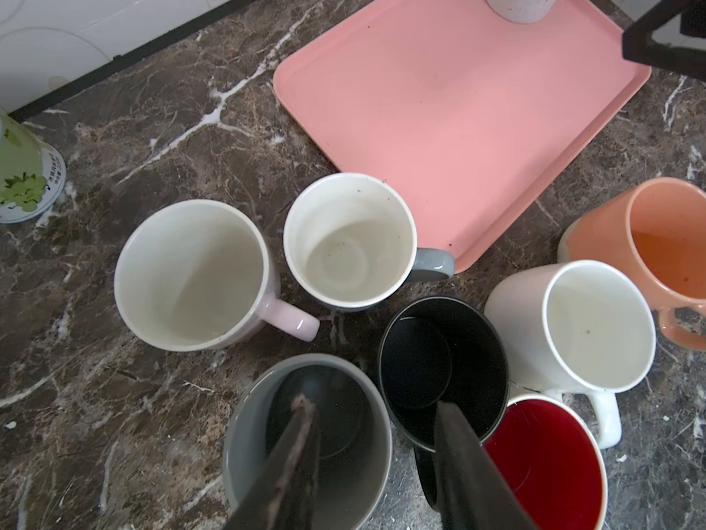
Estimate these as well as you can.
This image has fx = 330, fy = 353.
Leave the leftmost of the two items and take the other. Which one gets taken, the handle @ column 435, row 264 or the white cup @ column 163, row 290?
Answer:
The handle
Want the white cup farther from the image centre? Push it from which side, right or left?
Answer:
Right
